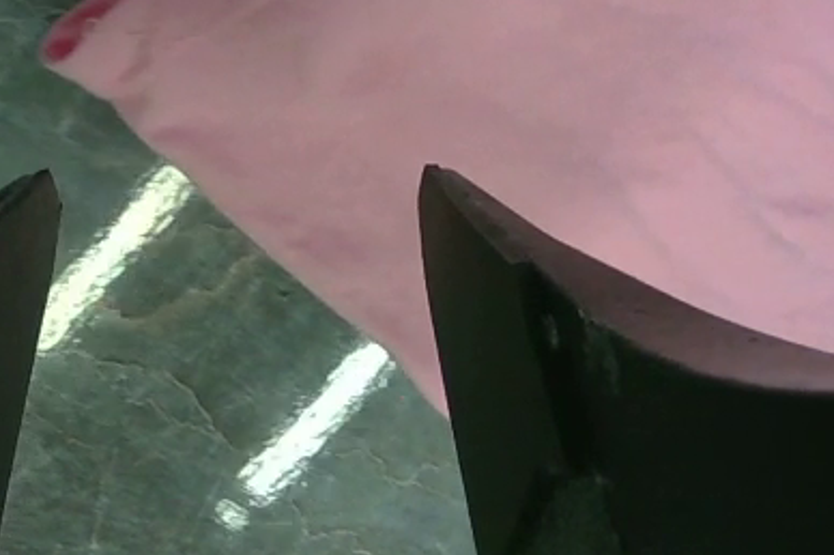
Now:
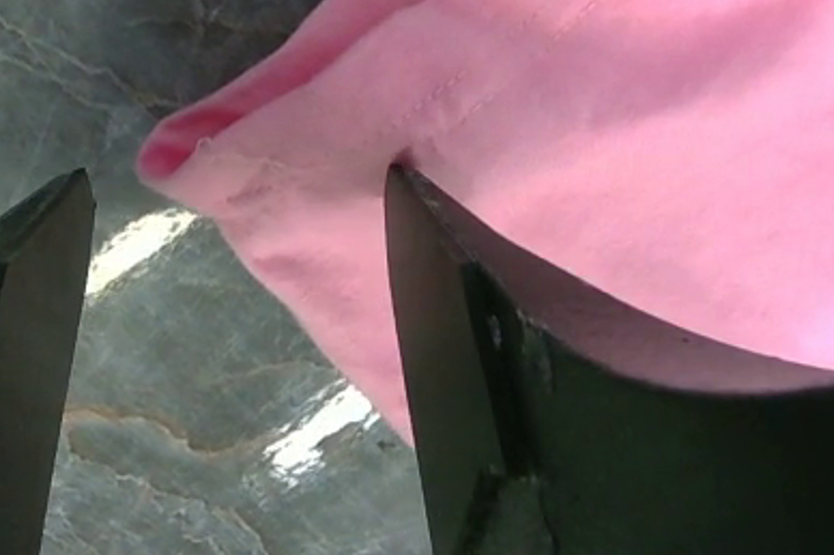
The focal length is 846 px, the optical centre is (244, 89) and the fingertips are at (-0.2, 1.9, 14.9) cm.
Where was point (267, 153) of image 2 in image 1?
[146, 37]
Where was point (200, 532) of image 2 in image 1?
[142, 395]
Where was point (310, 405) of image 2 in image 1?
[218, 264]
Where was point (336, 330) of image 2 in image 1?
[226, 188]
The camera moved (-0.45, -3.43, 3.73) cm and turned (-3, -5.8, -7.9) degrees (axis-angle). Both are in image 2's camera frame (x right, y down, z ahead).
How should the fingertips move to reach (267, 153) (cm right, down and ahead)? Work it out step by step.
Match in image 1: (146, 37)
Lens distortion: small
With the camera's turn undone = (146, 37) rotated by (3, 5.8, 7.9) degrees = (243, -14)
Shift in y = -14 - 153 = -167 px
Pixels from centre = -14 - 89 = -103 px
Depth = (focal length * move down - pixels from centre * move ahead) / shift = (846 * (-3.43) - (-103) * 3.73) / (-167) = (-2901.78 - (-384.19)) / (-167) = -2517.59 / (-167) = 15.1 cm
Right of the camera = (x - centre x) * depth / focal length = (267 - 244) * 15.1 / 846 = 0.4 cm
Down from the camera = (y - centre y) * depth / focal length = (153 - 89) * 15.1 / 846 = 1.1 cm
Offset = (right, down, depth) - fingertips = (0.4, 1.1, 15.1) - (-0.2, 1.9, 14.9) = (0.6, -0.8, 0.2) cm
Between the fingers? maybe
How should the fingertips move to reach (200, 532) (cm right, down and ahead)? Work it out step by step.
Match in image 1: (142, 395)
Lens distortion: small
With the camera's turn undone = (142, 395) rotated by (3, 5.8, 7.9) degrees = (192, 333)
Shift in y = 333 - 532 = -199 px
Pixels from centre = 333 - 89 = 244 px
Depth = (focal length * move down - pixels from centre * move ahead) / shift = (846 * (-3.43) - 244 * 3.73) / (-199) = (-2901.78 - 910.12) / (-199) = -3811.9 / (-199) = 19.2 cm
Right of the camera = (x - centre x) * depth / focal length = (200 - 244) * 19.2 / 846 = -1.0 cm
Down from the camera = (y - centre y) * depth / focal length = (532 - 89) * 19.2 / 846 = 10.1 cm
Offset = (right, down, depth) - fingertips = (-1.0, 10.1, 19.2) - (-0.2, 1.9, 14.9) = (-0.8, 8.2, 4.3) cm
Between the fingers? no
